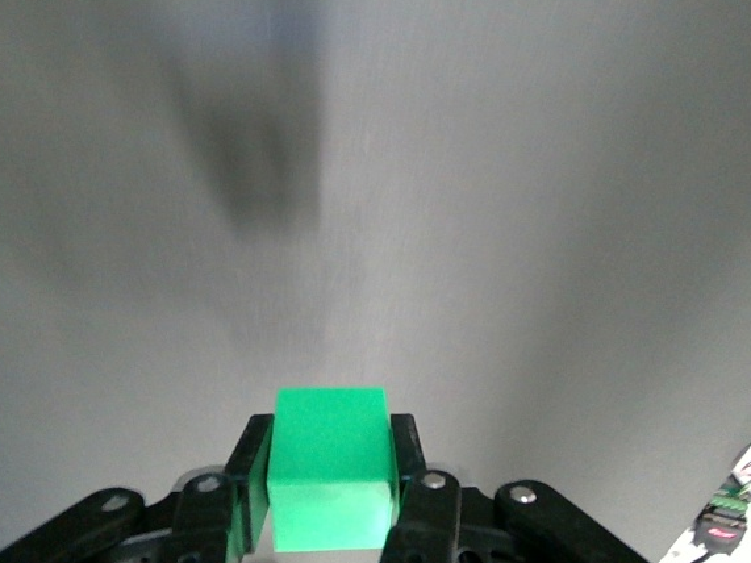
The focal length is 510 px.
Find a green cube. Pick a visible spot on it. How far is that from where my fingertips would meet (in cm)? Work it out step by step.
Where the fingertips would meet: pixel (333, 465), depth ≈ 16.4 cm
Green cube: pixel (332, 468), depth ≈ 13.8 cm
Forward = object depth − fingertip depth = 13.8 − 16.4 = -2.6 cm
Right of the fingertips ≈ 0.1 cm
Down from the fingertips ≈ -0.9 cm
Total distance = √(forward² + right² + down²) = √((-2.6)² + 0.1² + (-0.9)²) = 2.8 cm
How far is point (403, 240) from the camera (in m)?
0.224
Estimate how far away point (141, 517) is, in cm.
11.0
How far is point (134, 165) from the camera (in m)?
0.189
